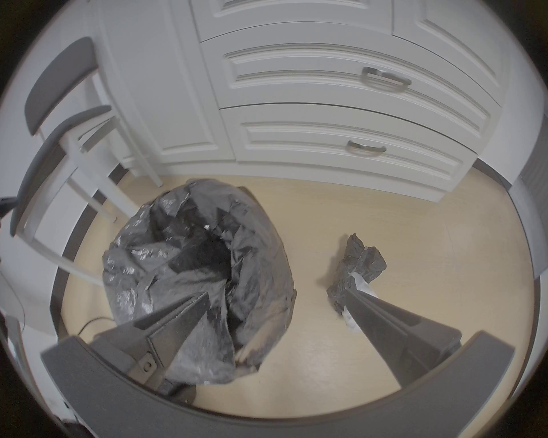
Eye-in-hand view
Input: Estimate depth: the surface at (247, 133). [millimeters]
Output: 388
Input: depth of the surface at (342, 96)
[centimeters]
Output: 25.1
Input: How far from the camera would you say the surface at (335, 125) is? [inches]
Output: 12.4
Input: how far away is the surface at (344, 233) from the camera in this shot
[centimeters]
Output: 39.1
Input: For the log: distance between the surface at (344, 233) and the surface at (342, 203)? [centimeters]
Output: 10.8
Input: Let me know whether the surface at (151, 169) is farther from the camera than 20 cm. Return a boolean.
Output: true
